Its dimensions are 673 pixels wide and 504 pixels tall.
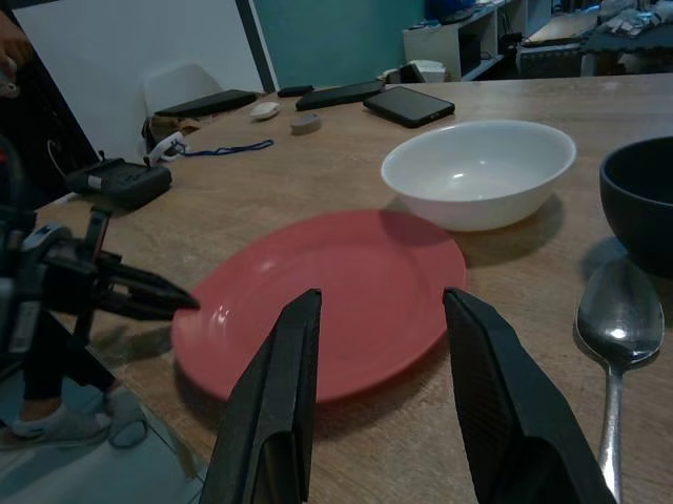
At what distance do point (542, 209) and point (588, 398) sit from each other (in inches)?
7.16

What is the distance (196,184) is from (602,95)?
544mm

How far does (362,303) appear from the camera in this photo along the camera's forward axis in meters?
0.299

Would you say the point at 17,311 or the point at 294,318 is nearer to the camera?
the point at 294,318

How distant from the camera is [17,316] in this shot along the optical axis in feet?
0.767

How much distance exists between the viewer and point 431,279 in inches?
11.54

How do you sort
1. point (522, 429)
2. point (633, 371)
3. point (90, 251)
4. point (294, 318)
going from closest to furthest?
point (522, 429) → point (294, 318) → point (633, 371) → point (90, 251)

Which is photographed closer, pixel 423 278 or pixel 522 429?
pixel 522 429

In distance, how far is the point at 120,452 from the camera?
116.8 cm

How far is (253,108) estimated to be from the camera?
844 millimetres

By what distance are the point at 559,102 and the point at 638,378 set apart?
43.3cm

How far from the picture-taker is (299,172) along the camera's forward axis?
0.549 m

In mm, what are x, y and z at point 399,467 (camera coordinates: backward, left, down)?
(-197, -32, 104)

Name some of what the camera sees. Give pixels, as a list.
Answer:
- blue cord [217, 152]

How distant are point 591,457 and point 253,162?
610 mm

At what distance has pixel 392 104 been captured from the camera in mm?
654

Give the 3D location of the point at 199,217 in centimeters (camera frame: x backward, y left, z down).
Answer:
(-50.7, 15.7, -3.2)

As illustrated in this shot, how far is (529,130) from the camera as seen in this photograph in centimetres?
34.8
